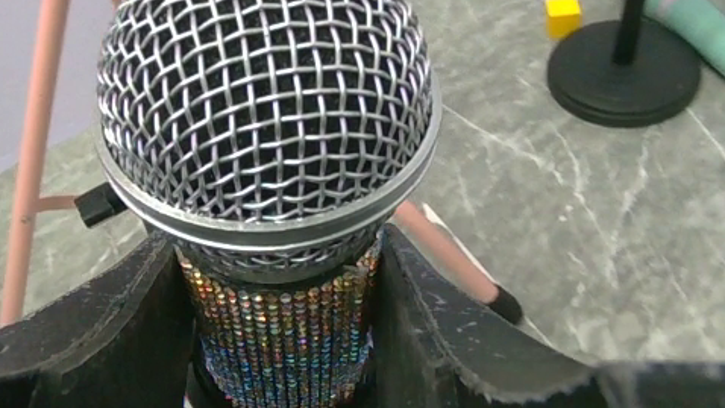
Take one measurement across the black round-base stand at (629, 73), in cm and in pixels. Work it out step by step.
True size ≈ 11.1 cm
Edges: (548, 73), (699, 73)
Size in the image = 699 - 548 = 151 px
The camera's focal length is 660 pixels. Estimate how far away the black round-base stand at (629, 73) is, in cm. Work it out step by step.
Distance = focal length · true size / size in the image = 660 · 11.1 / 151 = 48.5 cm
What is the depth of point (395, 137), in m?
0.10
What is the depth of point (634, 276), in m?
0.42
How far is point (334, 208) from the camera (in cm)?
9.5
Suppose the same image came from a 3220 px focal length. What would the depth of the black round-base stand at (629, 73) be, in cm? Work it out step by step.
Distance = focal length · true size / size in the image = 3220 · 11.1 / 151 = 236.7 cm
